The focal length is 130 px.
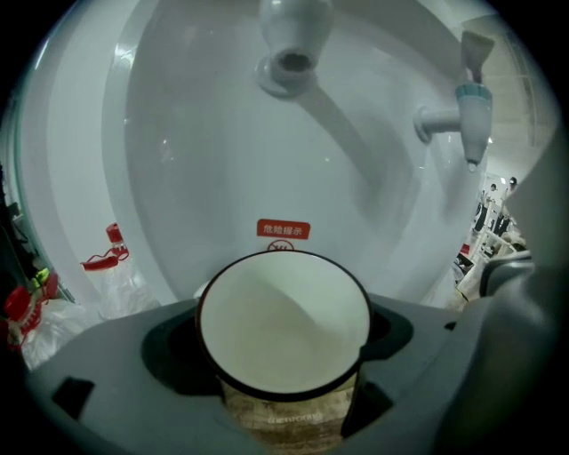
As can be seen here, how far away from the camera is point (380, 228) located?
0.310 ft

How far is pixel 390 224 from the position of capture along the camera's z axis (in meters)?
0.093

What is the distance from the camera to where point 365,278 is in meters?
0.108

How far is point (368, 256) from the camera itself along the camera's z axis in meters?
0.101

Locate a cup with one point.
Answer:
[283,322]

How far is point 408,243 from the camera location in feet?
0.319

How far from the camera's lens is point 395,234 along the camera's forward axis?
0.313 ft

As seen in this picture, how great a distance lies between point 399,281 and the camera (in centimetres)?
11.5

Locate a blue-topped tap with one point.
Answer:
(471, 98)

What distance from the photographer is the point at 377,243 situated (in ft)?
0.322
